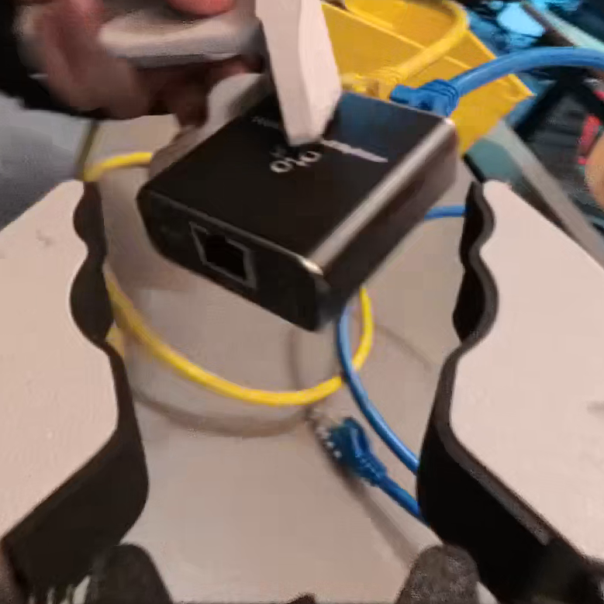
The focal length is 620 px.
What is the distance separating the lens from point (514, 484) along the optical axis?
0.07 metres

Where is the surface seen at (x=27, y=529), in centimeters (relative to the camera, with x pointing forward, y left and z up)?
(6.6, 2.8, -2.2)

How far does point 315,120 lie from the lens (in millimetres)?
136

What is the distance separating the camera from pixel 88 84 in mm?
198

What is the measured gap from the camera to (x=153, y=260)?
0.30 meters

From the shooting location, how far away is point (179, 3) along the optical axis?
153 mm

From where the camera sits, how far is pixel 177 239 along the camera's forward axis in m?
0.14

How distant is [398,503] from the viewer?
0.891ft

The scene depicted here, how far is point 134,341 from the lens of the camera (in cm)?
26.4

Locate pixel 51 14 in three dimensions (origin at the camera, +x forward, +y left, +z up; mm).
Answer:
(190, 82, 94)

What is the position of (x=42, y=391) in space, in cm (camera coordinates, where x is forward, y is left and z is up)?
(7.9, 3.2, -1.0)

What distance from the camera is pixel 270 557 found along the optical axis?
0.24 m
